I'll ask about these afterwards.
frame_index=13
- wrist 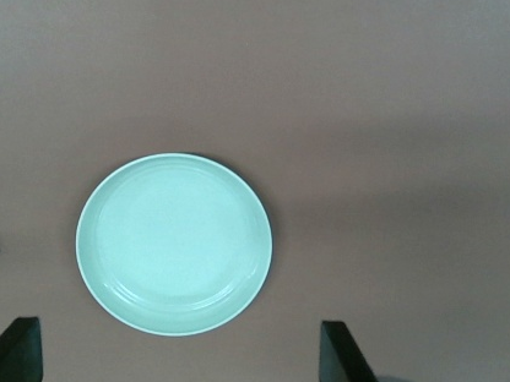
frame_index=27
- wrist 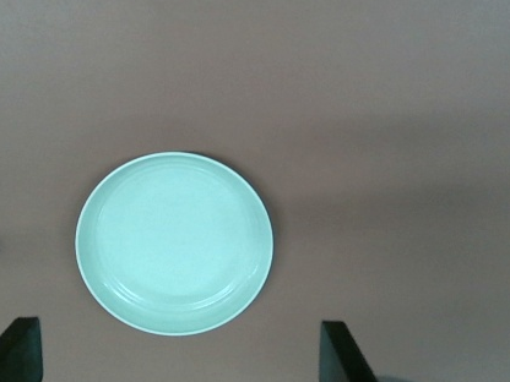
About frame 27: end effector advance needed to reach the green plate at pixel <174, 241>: 0.329 metres
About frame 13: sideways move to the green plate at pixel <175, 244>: 0.029 metres to the left
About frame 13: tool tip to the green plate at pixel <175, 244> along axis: 0.332 metres
